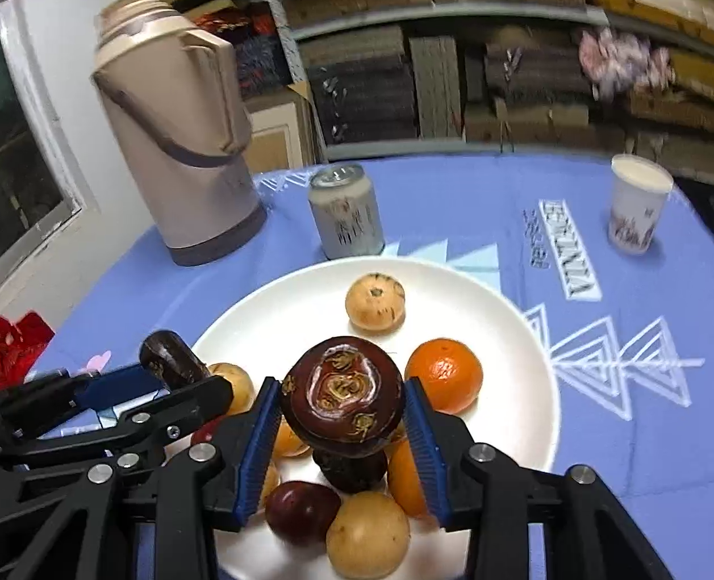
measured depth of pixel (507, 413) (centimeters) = 19.2
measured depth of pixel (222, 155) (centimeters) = 36.5
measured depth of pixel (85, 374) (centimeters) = 13.3
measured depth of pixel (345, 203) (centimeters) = 31.1
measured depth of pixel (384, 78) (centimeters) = 110.1
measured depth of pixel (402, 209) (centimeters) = 41.6
